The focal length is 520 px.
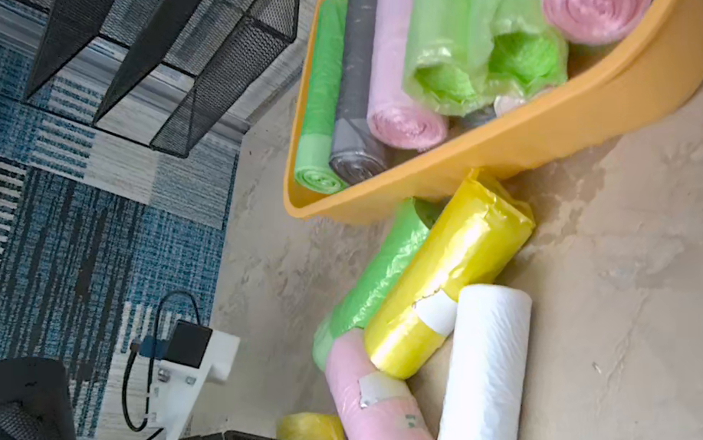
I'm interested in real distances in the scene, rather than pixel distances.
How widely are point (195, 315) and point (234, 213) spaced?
0.544ft

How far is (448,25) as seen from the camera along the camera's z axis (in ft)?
0.962

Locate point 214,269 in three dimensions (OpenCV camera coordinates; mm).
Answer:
(-217, 80, 899)

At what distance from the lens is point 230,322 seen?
2.364 ft

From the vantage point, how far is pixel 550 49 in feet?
0.898

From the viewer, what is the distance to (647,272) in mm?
239

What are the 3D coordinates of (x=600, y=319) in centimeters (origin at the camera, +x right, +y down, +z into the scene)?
(13.2, 4.8, 25.3)

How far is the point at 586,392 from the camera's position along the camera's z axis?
9.70 inches

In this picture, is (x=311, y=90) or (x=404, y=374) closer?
(x=404, y=374)

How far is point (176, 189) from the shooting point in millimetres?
896

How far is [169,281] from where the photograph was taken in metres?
0.852

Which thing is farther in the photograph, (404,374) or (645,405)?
(404,374)

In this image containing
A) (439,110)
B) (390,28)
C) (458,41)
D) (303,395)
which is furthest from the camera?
(303,395)

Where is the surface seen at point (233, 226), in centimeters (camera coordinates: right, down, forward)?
(-16.8, 1.5, 82.2)

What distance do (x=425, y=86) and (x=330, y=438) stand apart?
0.247m

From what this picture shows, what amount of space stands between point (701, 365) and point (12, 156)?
33.29 inches

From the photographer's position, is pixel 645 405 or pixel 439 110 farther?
pixel 439 110

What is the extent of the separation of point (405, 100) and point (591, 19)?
12.3cm

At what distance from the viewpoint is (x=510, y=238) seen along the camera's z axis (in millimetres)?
294

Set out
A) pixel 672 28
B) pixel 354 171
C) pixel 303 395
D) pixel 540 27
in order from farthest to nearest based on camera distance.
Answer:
pixel 303 395
pixel 354 171
pixel 540 27
pixel 672 28

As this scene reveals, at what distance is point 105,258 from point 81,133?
0.170m

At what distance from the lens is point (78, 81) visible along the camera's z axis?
34.10 inches

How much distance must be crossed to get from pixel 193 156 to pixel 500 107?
704 millimetres
